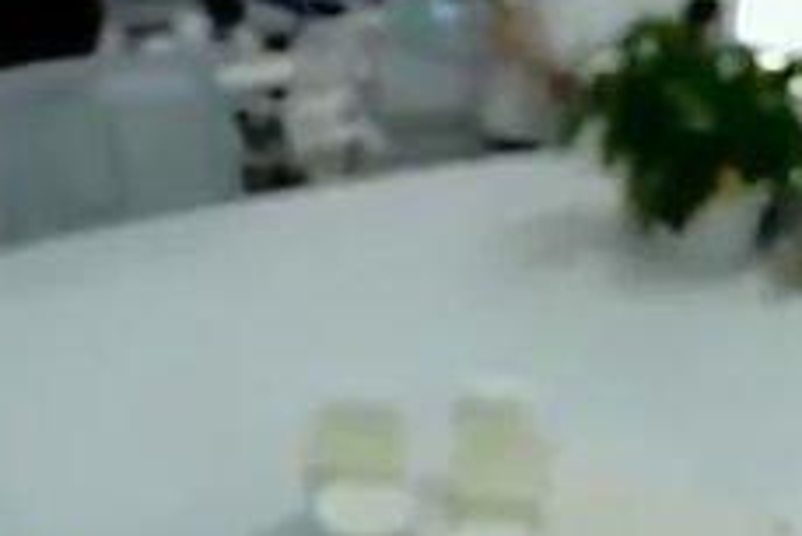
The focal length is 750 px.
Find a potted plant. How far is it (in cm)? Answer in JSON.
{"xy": [719, 145], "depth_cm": 83.6}
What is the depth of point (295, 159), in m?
2.743
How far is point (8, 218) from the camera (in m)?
0.944
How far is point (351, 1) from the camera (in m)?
5.286
